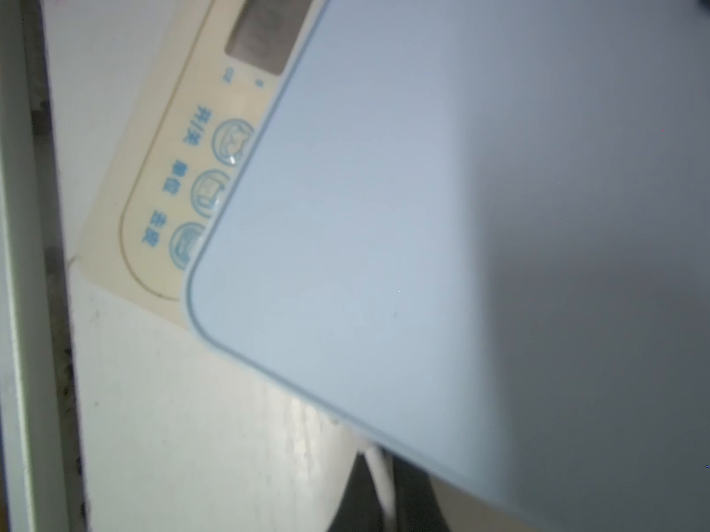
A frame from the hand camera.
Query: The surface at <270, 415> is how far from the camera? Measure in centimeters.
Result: Around 10.2 centimeters
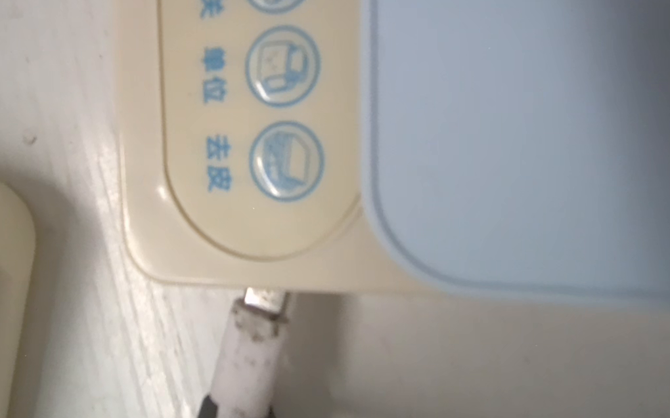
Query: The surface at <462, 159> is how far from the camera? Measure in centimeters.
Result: Around 6.3 centimeters
